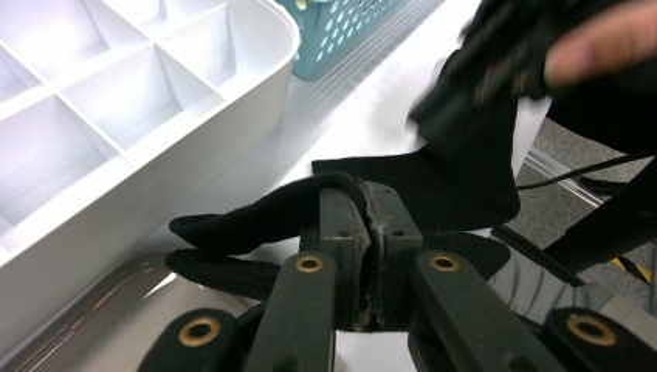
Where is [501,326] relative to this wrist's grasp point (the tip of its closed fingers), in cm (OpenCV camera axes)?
(1.8, 1.5, -6.1)

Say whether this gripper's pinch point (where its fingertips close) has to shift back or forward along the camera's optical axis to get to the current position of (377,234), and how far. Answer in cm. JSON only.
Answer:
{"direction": "back", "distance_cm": 3.2}

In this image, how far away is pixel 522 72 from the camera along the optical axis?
17.4cm

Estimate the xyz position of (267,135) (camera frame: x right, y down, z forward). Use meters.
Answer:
(-0.046, -0.038, 0.255)

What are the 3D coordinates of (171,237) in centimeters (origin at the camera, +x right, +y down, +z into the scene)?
(-9.6, 3.2, 20.5)

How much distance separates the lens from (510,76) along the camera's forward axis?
180mm

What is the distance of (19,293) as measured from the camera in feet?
0.436

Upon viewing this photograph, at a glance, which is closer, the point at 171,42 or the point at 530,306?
the point at 171,42

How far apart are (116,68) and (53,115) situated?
0.042m

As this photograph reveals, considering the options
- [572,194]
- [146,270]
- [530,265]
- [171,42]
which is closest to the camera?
[146,270]

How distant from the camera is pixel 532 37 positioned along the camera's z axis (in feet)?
0.578

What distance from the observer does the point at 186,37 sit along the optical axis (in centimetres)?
22.4

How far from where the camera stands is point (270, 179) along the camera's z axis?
23.9cm

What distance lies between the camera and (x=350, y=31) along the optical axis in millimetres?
294

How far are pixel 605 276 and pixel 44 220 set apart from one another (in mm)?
1363

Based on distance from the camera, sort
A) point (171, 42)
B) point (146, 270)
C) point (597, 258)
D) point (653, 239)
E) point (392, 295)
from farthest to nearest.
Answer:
point (597, 258), point (653, 239), point (171, 42), point (146, 270), point (392, 295)

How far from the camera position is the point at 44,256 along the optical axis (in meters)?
0.129

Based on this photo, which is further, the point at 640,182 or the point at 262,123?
the point at 640,182

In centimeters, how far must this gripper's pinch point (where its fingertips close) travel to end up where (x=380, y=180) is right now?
14.3

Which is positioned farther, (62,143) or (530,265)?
(530,265)

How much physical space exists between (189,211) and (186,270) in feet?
0.197

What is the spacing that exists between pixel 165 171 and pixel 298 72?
16.0 cm

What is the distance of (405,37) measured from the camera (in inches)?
13.61

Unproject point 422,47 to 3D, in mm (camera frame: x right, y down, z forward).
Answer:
(96, -143, 344)

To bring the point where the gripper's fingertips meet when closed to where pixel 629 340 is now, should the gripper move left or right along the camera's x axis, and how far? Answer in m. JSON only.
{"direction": "right", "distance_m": 0.037}

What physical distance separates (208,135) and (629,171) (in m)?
1.670

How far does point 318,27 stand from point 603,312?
0.351m
